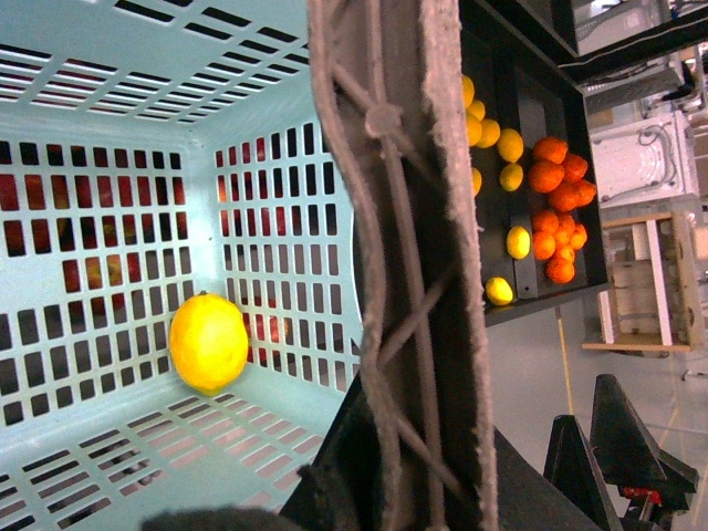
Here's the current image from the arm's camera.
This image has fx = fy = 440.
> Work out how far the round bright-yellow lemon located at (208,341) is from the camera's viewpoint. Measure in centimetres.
about 27.0 centimetres
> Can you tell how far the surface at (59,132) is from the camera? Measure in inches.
about 10.6 inches
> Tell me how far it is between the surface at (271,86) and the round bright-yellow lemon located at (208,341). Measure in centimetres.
about 15.7 centimetres
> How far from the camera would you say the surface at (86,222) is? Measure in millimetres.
about 269 millimetres
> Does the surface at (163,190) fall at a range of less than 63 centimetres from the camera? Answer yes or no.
yes
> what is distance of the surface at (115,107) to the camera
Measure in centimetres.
about 26.0 centimetres
